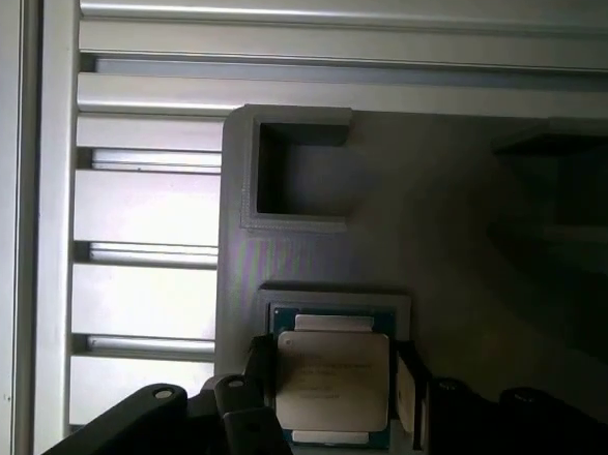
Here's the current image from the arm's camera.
- Looking at this photo, what's the depth of the cpu near 333,381? I need it in mm.
- about 155 millimeters
- What distance separates pixel 496,383 from the camera? I need it in mm.
- about 168 millimeters
- Where along the depth axis is pixel 351,331, counting from the camera? I need it in mm.
- about 157 millimeters
- Measure the straight-line distance from the cpu near 333,381 to pixel 318,50. I need it in mm.
- about 132 millimeters
- What is the true 3D distance from pixel 351,331 to pixel 522,31? I need it in mm.
- about 140 millimeters
- Between pixel 85,193 and pixel 534,222, what's the distance? I need it in mm.
- about 185 millimeters
